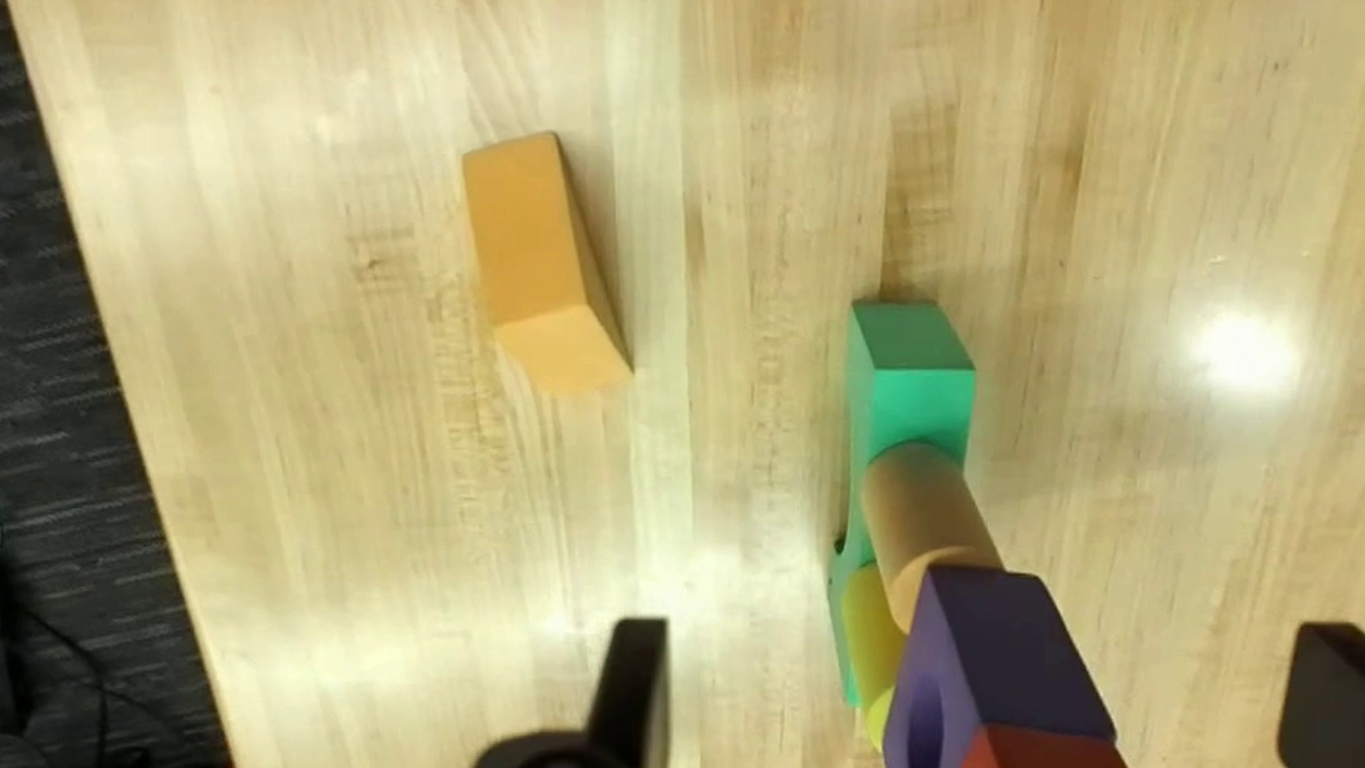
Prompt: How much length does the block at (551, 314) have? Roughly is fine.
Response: 10cm

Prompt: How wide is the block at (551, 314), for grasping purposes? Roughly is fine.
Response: 4cm

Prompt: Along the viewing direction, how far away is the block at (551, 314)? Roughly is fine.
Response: 41cm

